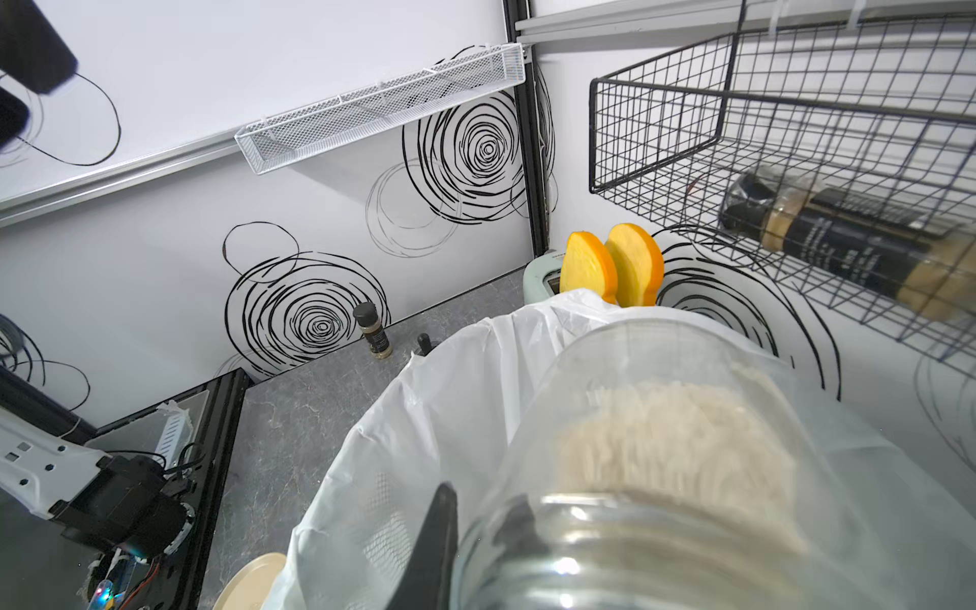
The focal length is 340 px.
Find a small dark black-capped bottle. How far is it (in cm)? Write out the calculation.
Pixel: (364, 314)
Edges: (361, 302), (383, 358)
Size in the image = √((383 − 361)² + (358 − 302)²) = 60 px
Actual size ≈ 11.3 cm
Depth = focal length × actual size ÷ size in the image = 340 × 11.3 ÷ 60 = 64.0 cm
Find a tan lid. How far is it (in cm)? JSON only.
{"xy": [252, 575], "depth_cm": 31.9}
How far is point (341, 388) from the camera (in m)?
0.631
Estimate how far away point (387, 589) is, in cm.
17.8
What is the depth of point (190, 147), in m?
0.512
